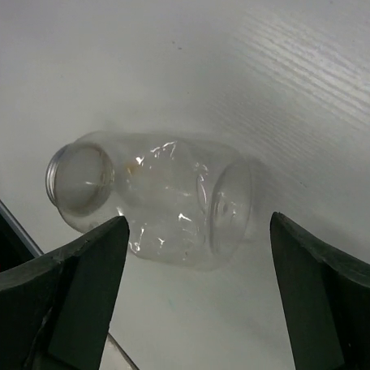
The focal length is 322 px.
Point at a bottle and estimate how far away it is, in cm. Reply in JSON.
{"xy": [156, 201], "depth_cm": 24.6}
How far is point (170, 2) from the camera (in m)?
0.227
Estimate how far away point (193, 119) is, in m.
0.226
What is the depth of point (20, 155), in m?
0.327
